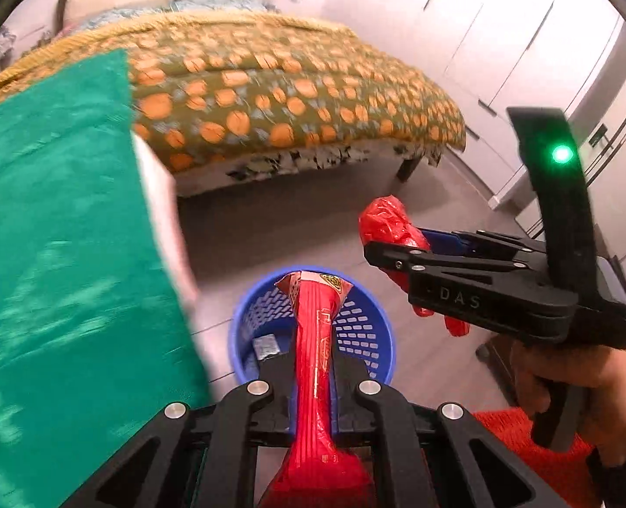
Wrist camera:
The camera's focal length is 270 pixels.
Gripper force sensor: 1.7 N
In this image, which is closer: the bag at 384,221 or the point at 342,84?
bag at 384,221
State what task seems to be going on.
Red wrappers appear to be getting dropped into a blue basket with hand-held grippers.
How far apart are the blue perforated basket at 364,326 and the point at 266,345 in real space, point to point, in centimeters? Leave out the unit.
21
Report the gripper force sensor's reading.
The gripper force sensor reads 1.7 N.
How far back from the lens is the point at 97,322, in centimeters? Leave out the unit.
10
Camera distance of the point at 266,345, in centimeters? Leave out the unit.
53
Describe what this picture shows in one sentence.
A gripper holds a red wrapper over a blue perforated basket in a bedroom, while a hand at the right holds another black gripper device near a crumpled red item, with a patterned bed cover and a green sheet nearby.
